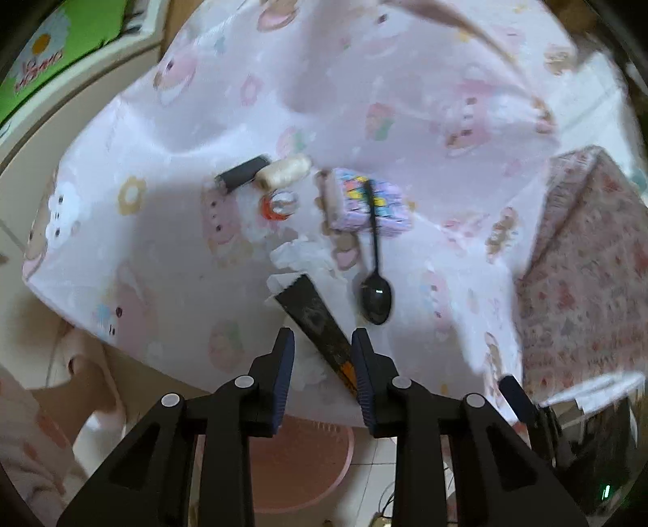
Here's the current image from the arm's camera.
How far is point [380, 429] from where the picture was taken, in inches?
2.5 in
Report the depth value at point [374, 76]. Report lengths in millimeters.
150 mm
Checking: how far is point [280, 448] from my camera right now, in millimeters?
421 mm
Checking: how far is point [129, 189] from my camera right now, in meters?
0.144 m
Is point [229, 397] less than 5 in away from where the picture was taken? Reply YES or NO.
YES
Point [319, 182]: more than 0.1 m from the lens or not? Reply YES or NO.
YES
